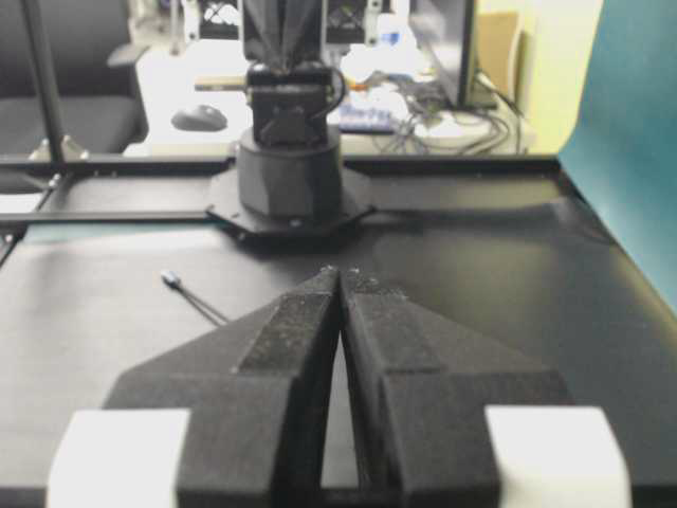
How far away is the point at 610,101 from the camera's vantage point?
0.679m

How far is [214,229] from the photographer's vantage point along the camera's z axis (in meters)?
0.696

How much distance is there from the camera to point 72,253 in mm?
653

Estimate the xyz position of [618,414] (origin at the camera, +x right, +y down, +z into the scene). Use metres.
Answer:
(0.198, 0.105, 0.478)

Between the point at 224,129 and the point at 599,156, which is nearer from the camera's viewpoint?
the point at 599,156

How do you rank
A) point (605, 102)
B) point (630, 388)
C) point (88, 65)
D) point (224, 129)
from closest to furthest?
1. point (630, 388)
2. point (605, 102)
3. point (224, 129)
4. point (88, 65)

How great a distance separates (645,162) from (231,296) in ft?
1.285

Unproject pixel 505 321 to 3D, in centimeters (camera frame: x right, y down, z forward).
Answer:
(14.2, 4.8, 57.1)

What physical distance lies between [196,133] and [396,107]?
342mm

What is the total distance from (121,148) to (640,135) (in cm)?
128.4

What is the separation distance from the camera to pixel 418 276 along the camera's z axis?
626mm

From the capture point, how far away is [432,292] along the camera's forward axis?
23.81 inches

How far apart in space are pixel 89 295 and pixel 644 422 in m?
0.450

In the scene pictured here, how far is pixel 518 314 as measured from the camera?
0.579m

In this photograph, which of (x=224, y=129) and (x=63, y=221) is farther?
(x=224, y=129)

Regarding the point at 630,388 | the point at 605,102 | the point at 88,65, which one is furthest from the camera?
the point at 88,65

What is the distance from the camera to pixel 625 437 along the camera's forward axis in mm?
459

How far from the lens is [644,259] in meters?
0.627

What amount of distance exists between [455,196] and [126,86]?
1306 millimetres

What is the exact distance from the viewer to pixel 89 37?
1.743m

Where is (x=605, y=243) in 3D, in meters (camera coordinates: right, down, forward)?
(0.272, -0.020, 0.689)

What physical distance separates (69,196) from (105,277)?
0.585 ft

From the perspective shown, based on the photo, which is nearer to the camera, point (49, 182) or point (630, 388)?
point (630, 388)
